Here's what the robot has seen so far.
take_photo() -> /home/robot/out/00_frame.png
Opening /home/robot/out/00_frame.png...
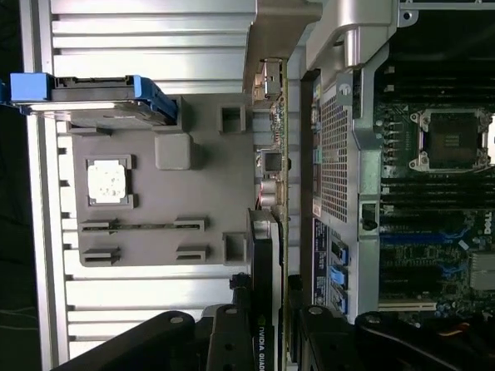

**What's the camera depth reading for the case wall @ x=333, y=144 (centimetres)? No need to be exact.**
31 cm from the camera.

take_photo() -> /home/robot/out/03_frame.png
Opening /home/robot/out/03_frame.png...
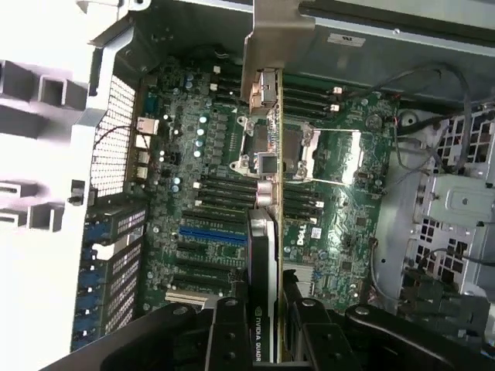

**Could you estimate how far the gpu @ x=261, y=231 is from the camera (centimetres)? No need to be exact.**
Somewhere near 14 cm.

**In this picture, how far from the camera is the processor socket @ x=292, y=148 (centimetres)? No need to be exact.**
The processor socket @ x=292, y=148 sits about 37 cm away.

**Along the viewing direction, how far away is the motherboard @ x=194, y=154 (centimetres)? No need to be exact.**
The motherboard @ x=194, y=154 sits about 37 cm away.

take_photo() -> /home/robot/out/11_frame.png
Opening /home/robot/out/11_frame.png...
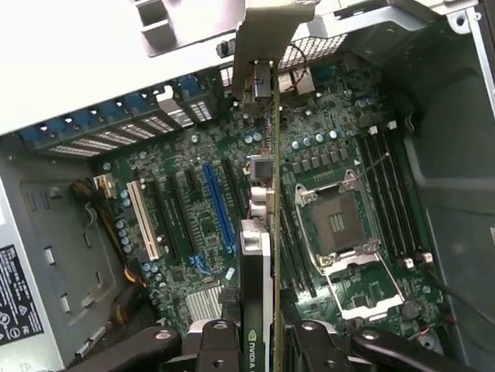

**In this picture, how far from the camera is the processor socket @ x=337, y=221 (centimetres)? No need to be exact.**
The processor socket @ x=337, y=221 sits about 38 cm away.

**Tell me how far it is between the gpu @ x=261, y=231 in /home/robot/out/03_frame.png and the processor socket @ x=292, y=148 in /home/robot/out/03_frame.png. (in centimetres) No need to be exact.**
25 cm

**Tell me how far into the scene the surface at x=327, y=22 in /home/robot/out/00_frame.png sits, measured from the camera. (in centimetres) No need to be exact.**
About 26 cm.

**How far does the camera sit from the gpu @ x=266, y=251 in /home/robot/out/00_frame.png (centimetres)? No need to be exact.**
Approximately 13 cm.

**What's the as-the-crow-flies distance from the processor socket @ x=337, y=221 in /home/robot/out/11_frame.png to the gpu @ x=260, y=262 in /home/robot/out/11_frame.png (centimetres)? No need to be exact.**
Around 26 cm, point to point.

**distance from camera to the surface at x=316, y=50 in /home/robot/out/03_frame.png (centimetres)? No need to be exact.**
30 cm.

